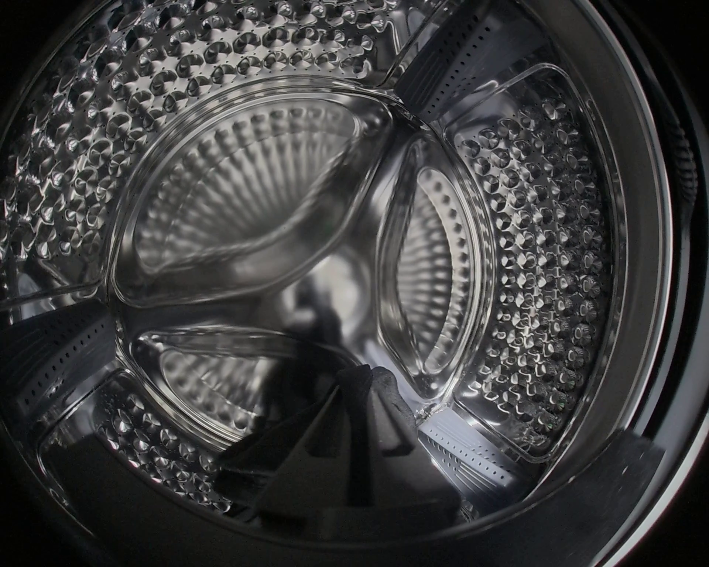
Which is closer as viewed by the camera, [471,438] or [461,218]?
[471,438]

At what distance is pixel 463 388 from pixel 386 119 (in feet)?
1.282

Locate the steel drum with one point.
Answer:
(244,185)

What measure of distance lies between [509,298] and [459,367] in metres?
0.130

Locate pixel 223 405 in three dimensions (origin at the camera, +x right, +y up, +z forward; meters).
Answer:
(-0.158, -0.150, 0.180)

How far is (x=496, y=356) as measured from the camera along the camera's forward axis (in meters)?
0.224

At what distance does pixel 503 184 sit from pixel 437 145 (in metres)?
0.102

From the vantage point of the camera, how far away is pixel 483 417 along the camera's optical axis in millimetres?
199

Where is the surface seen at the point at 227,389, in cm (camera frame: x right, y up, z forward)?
(-14.8, -12.5, 18.1)

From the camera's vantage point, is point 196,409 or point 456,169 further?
point 456,169

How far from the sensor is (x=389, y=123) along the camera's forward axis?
0.190 meters

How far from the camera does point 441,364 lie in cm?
26.8

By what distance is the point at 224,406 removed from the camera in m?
0.180

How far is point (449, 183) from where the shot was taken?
241 mm

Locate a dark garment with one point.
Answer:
(394, 394)

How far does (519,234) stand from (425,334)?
0.619 feet

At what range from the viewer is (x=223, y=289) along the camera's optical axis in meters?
0.151

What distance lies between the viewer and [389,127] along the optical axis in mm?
190
